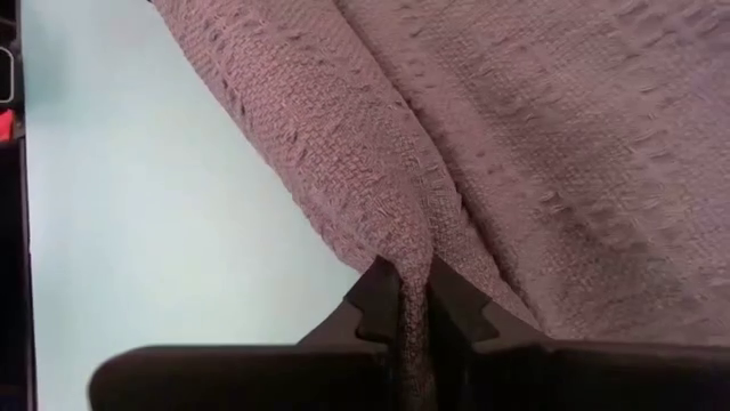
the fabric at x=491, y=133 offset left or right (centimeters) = right 3.6
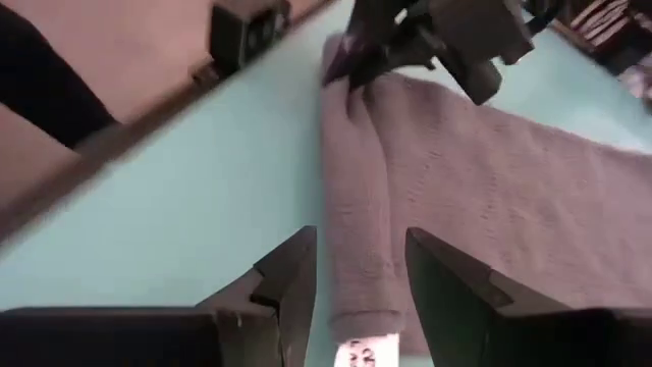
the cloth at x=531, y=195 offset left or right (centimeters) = right 18.5
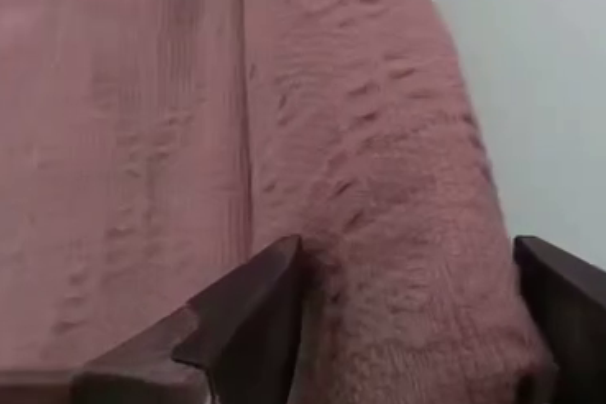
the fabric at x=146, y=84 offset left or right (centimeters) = left 8.0
